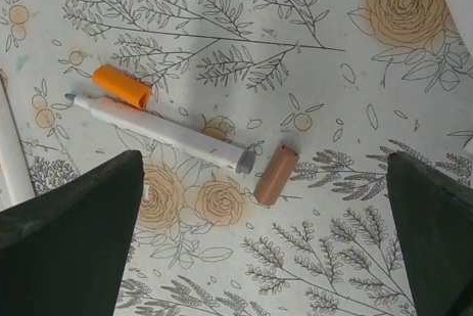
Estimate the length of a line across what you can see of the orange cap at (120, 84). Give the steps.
Physical size ≈ 3.2 cm
Endpoints: (95, 71), (148, 100)
Apparent size = √((148 - 95)² + (100 - 71)²) = 60 px
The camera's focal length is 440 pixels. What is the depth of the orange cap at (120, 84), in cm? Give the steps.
Depth = focal length · physical size / apparent size = 440 · 3.2 / 60 = 23.5 cm
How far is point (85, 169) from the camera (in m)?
0.258
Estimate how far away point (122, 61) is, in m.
0.243
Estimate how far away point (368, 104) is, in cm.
22.0
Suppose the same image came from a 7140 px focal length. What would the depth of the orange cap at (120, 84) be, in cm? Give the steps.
Depth = focal length · physical size / apparent size = 7140 · 3.2 / 60 = 380.8 cm
